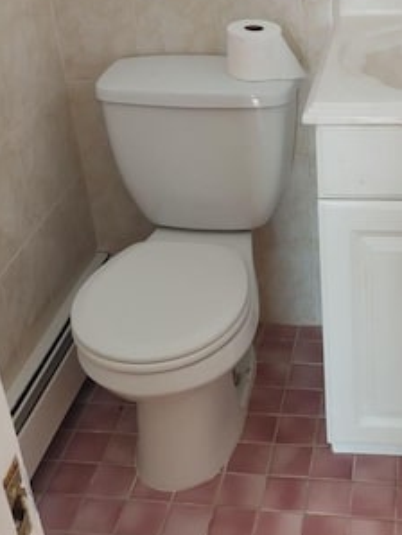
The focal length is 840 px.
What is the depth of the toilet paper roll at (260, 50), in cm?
173.2
